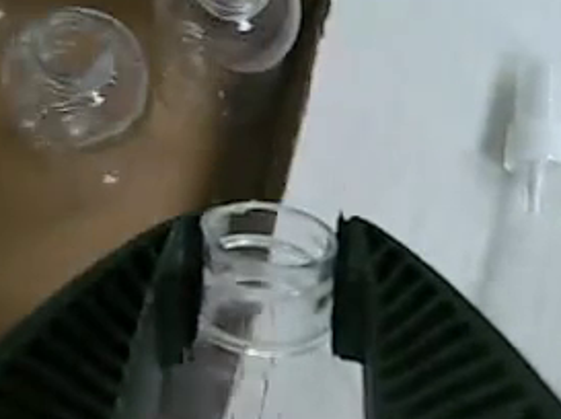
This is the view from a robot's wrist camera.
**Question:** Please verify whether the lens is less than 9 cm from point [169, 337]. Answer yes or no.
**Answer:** no

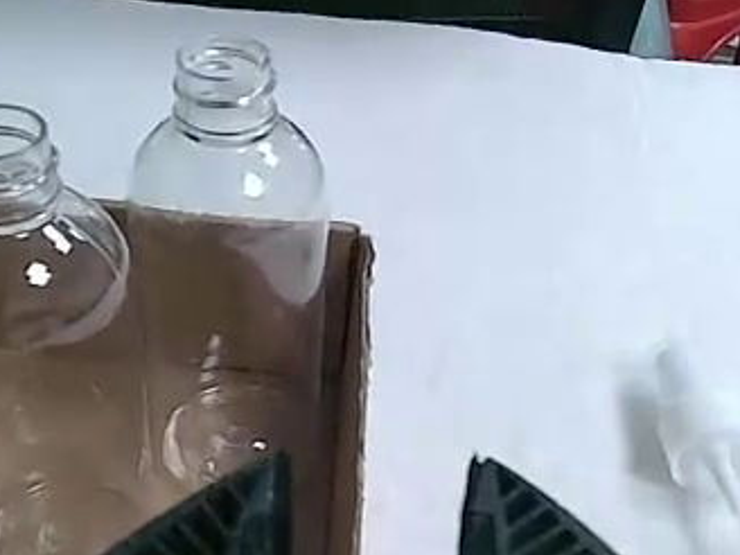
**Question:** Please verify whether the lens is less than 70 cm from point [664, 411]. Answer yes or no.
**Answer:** yes

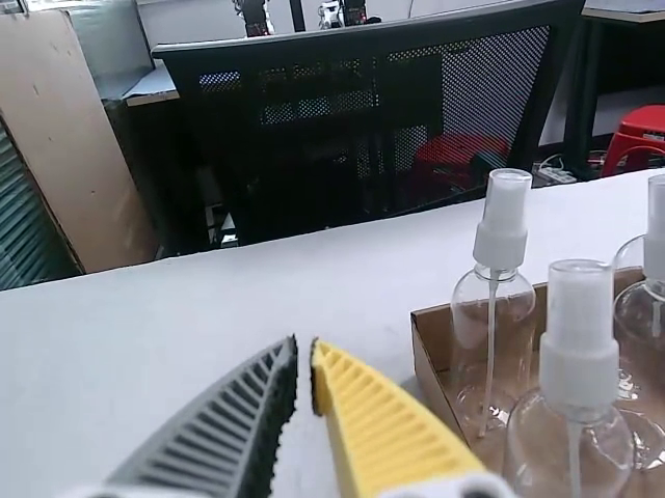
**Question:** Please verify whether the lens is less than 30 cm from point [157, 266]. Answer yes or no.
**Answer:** no

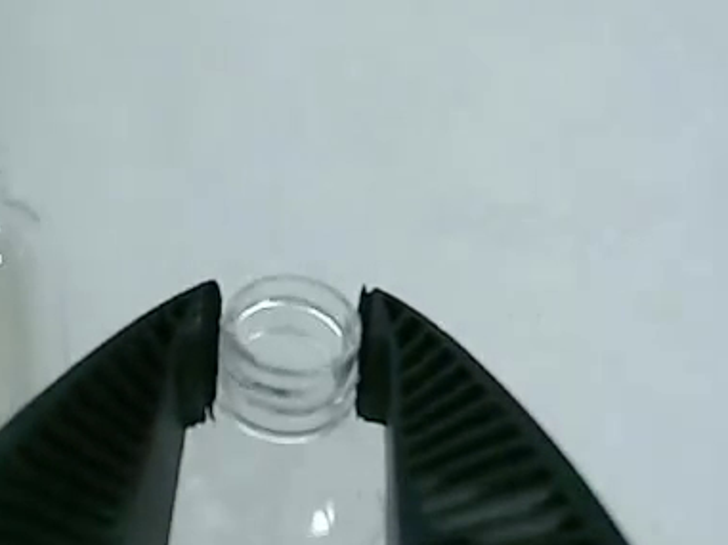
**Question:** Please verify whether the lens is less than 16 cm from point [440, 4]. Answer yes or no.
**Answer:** no

